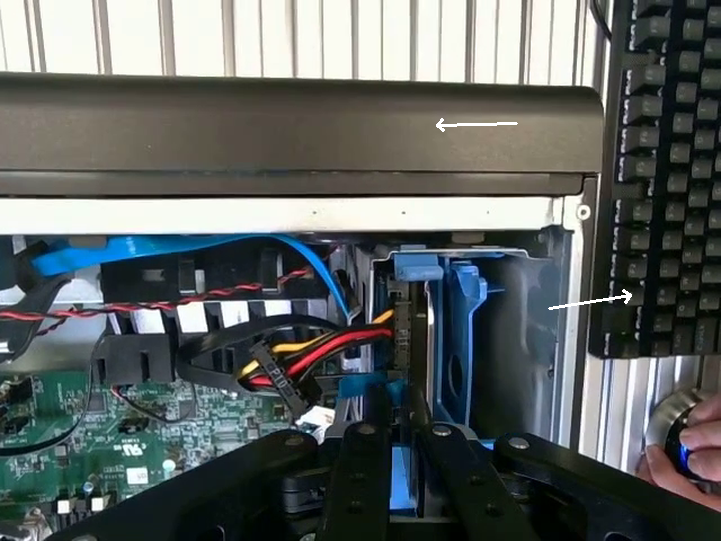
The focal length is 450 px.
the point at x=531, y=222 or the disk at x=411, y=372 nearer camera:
the point at x=531, y=222
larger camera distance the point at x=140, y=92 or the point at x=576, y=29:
the point at x=576, y=29
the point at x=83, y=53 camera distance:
0.283 m
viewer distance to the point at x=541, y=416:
0.181 m
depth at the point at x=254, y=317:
0.216 m
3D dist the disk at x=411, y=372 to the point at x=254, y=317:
0.086 m
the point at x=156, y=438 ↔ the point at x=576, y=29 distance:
0.408 m
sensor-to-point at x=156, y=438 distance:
0.300 m
